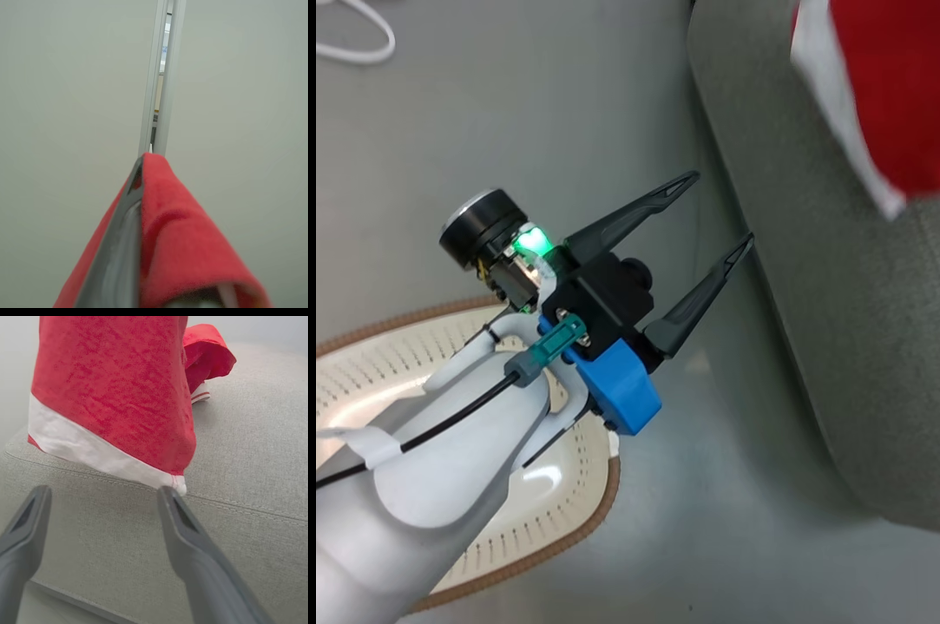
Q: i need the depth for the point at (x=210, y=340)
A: Around 13.4 inches.
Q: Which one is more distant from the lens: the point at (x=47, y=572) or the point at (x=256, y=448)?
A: Farther: the point at (x=47, y=572)
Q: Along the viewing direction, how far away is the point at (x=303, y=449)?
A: I'd estimate 13.5 inches.
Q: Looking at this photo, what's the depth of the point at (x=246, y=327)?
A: Close to 44.5 inches.
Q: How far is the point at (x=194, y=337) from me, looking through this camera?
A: Approximately 13.6 inches.
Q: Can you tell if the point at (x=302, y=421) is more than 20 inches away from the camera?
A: Nope.
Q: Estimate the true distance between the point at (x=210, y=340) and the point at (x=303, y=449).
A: I'd say 6.5 inches.
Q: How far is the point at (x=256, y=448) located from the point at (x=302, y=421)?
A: It's about 4.3 inches.
